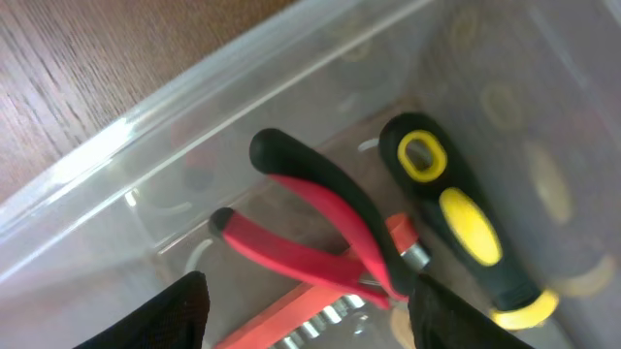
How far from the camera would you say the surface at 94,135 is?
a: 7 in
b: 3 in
a
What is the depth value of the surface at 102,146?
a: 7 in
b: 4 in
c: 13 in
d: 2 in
a
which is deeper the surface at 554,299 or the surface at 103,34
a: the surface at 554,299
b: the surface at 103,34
b
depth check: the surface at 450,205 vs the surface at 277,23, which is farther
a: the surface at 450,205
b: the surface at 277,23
b
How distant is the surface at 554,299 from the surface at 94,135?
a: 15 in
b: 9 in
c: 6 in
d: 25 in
b
